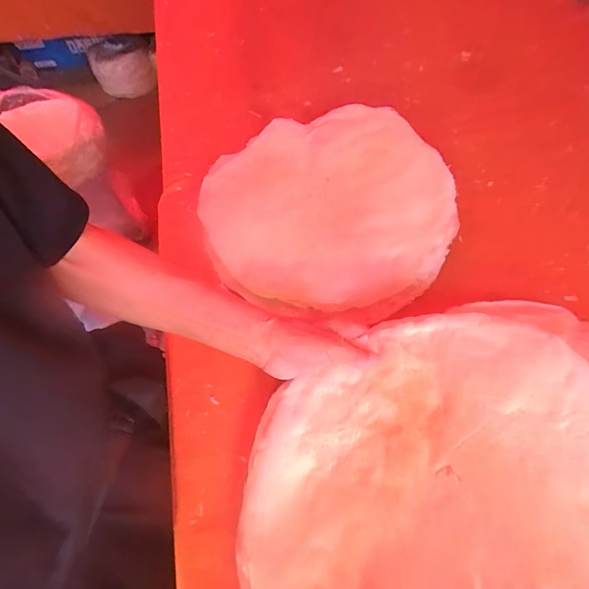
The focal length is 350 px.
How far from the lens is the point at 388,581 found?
0.29 m

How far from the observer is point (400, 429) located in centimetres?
34.3

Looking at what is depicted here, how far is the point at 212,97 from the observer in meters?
0.74

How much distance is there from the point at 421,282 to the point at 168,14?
3.219 feet

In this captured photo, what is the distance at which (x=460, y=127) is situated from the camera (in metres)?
0.59

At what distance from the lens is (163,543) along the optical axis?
374mm

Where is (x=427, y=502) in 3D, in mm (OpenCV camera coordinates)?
(117, 183, 311)

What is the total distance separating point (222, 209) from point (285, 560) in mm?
432

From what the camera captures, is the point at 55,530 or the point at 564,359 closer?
the point at 55,530

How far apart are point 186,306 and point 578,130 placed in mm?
724

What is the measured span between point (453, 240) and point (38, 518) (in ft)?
1.69

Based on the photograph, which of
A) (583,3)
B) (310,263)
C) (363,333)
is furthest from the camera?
(583,3)

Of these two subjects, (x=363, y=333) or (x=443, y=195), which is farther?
(x=443, y=195)

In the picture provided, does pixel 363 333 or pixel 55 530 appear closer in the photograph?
pixel 55 530

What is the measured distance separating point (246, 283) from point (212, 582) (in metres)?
0.32

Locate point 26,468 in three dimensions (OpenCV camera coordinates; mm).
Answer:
(-155, 100, 204)

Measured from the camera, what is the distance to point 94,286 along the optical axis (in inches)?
12.99

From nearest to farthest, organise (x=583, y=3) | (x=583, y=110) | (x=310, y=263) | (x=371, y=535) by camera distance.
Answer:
(x=371, y=535), (x=310, y=263), (x=583, y=110), (x=583, y=3)

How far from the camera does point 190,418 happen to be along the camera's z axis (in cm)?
42.0

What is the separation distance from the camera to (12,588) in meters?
0.20

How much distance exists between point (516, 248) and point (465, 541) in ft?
1.23

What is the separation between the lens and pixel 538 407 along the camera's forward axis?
1.041 ft

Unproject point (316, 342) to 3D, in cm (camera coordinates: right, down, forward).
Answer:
(2.1, 4.6, 33.5)
